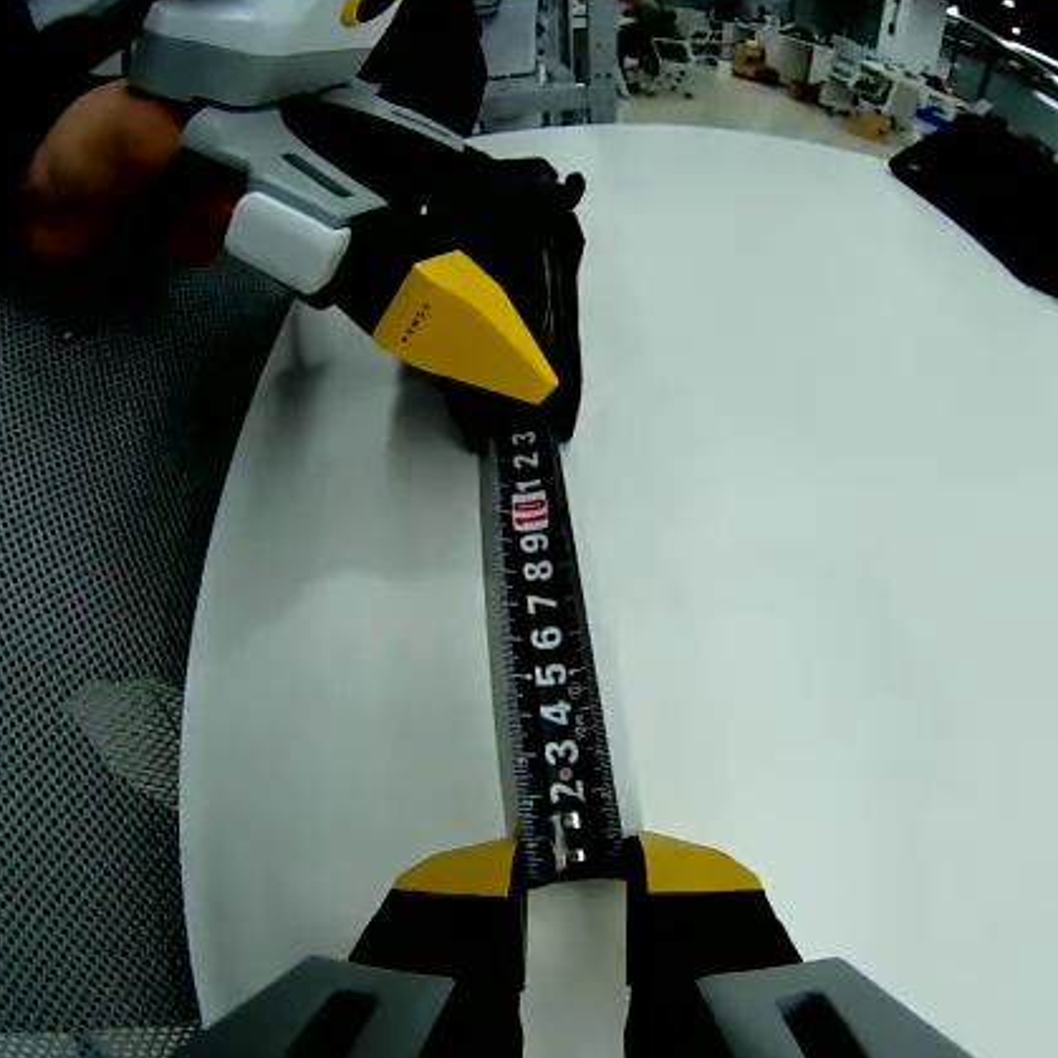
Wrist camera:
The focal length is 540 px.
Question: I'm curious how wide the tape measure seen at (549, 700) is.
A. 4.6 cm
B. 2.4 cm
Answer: B

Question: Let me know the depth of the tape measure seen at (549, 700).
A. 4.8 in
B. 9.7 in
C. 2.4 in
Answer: A

